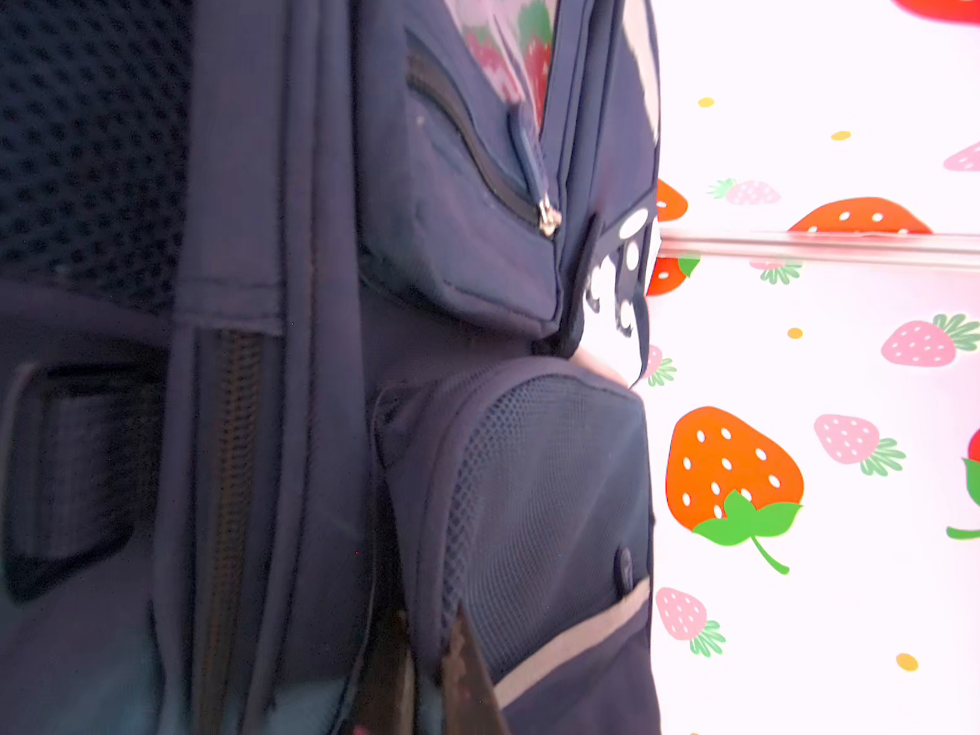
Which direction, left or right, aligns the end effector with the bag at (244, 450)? Going by the photo, left.
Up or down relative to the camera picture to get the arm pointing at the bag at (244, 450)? Should be up.
